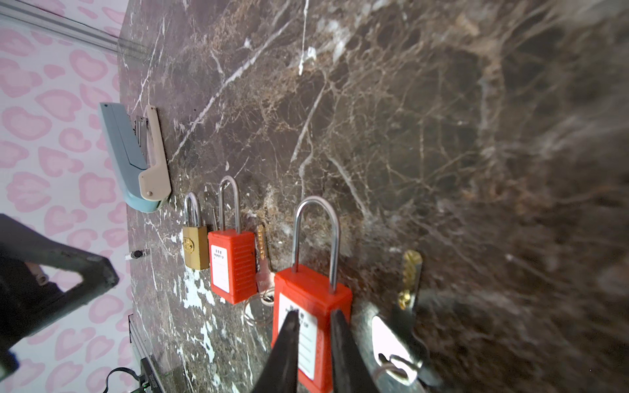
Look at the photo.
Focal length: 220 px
[request] Report the depth value at the surface at x=348, y=80. Roughly is fine. Answer in a sentence.
[reply] The distance from the camera to the surface at x=348, y=80 comes out to 0.11 m.
[request] Find the distance between the marble table at x=442, y=136 and the camera. Roughly is fine. Answer in a sentence.
[reply] The estimated depth of the marble table at x=442, y=136 from the camera is 0.08 m.
[request] is the surface at x=105, y=67 more distant from the lens than the red padlock at x=306, y=287
[reply] yes
[request] how about the brass-bladed key at x=410, y=272, is it farther than 0.21 m from the camera
[reply] no
[request] distance from the red padlock at x=306, y=287 to the brass-bladed key at x=410, y=272? Roughly is fine. Answer in a sentence.
[reply] The distance separating the red padlock at x=306, y=287 and the brass-bladed key at x=410, y=272 is roughly 0.05 m.
[request] whats closer to the camera the surface at x=466, y=317 or the white label at x=308, y=343
Answer in a sentence.
[reply] Between the surface at x=466, y=317 and the white label at x=308, y=343, the lens is nearest to the surface at x=466, y=317.
[request] Tell me how far into the scene the surface at x=510, y=83 sits, measured from the camera. Roughly is fine. Answer in a sentence.
[reply] Relative to the camera, the surface at x=510, y=83 sits at a depth of 0.07 m.
